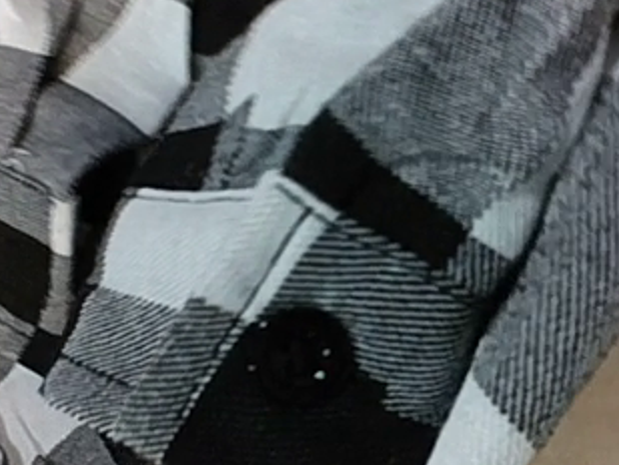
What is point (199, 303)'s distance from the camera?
0.10 meters

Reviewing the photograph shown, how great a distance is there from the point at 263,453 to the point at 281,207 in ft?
0.11

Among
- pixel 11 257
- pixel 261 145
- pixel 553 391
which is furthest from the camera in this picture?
pixel 11 257

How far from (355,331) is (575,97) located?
0.04m

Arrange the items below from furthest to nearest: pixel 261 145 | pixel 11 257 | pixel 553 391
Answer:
pixel 11 257 → pixel 261 145 → pixel 553 391

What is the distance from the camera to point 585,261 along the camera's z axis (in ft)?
0.27

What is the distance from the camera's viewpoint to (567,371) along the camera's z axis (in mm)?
82

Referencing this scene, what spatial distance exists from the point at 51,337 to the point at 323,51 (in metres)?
0.11

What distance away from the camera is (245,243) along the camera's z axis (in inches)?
3.88

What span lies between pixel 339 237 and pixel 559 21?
4.5 centimetres

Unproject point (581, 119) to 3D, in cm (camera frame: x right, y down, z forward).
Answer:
(3.8, -1.6, 8.9)

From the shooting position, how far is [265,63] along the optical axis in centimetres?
12.4

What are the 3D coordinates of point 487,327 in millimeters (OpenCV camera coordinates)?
(24, 13, 90)

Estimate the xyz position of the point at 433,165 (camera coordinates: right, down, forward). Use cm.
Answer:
(1.7, -0.9, 9.4)

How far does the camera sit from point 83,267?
174 mm

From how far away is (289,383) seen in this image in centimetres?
9.2

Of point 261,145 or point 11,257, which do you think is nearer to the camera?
point 261,145

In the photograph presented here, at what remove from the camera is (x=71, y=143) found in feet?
0.57

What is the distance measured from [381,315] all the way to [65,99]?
0.419ft

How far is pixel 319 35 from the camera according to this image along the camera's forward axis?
0.12m

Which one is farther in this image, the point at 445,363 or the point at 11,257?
the point at 11,257

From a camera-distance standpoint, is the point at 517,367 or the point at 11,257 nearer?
the point at 517,367
